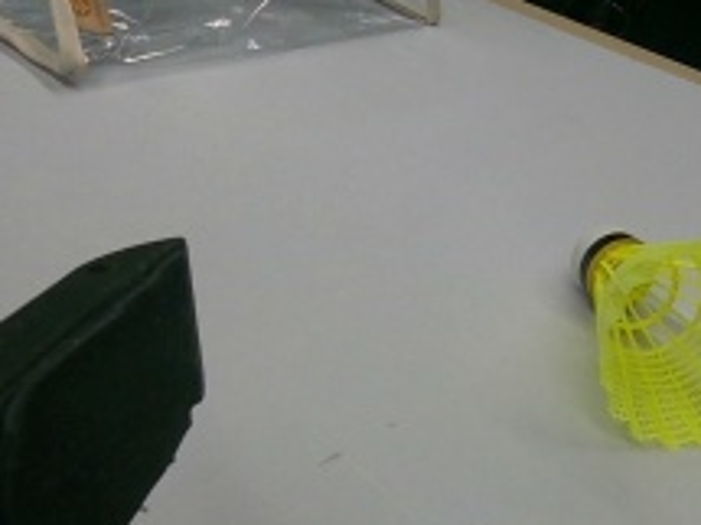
Is the surface at (529, 57) nearer to the camera than the yellow shuttlecock at pixel (686, 334), or the other way round?
Answer: The yellow shuttlecock at pixel (686, 334).
Is the surface at (418, 8) nearer to the camera than the surface at (132, 167), or the other way round?
Answer: The surface at (132, 167).
Is the surface at (24, 24) nearer to the camera than the surface at (552, 464), or the other way round?
Answer: The surface at (552, 464).
Is the surface at (252, 57) nearer to the camera than the surface at (304, 207), or the other way round?
Answer: The surface at (304, 207).
I need the actual distance from the yellow shuttlecock at pixel (686, 334) to the surface at (418, 8), not the on-screen one.
Answer: 34.0 centimeters.
